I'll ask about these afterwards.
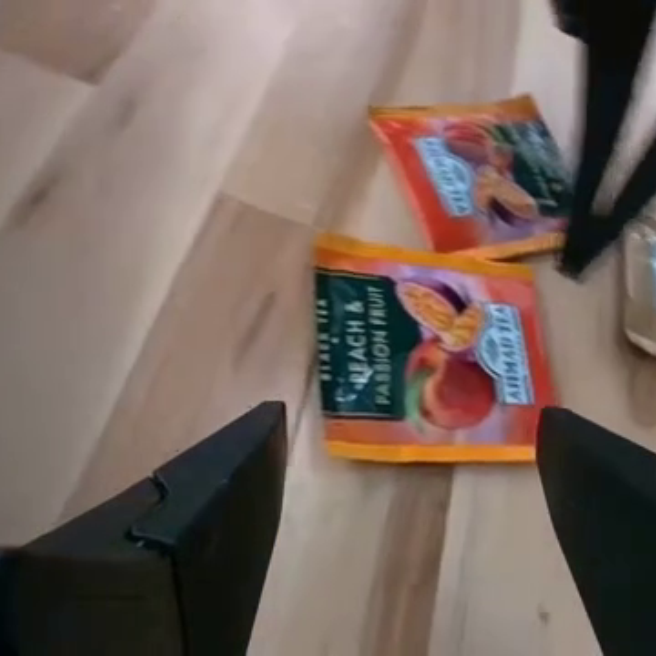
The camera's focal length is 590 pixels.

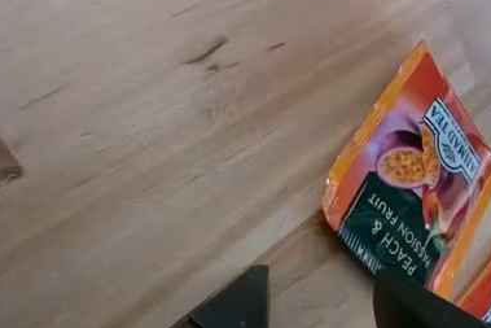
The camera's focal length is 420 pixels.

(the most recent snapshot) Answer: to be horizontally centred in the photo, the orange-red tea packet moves left.
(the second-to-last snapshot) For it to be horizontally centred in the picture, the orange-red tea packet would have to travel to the left.
